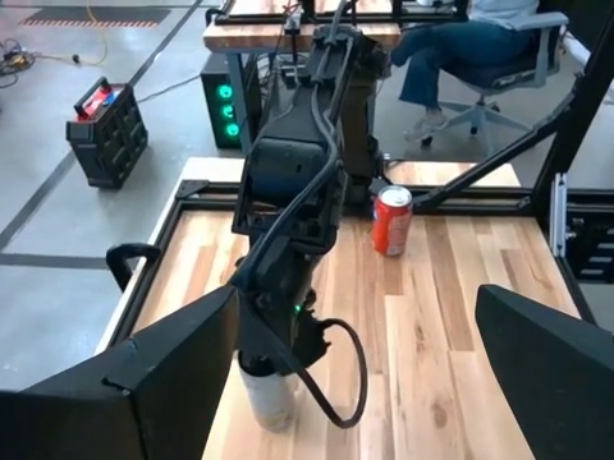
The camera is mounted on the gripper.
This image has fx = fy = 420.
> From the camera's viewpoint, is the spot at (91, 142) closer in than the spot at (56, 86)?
yep
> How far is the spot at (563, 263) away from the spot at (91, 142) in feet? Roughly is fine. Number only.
7
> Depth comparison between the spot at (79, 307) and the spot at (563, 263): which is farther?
spot at (79, 307)
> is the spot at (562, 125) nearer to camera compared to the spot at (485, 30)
yep
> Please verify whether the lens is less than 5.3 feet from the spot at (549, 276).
yep
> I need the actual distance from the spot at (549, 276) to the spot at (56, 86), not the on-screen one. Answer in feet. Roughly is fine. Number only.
12
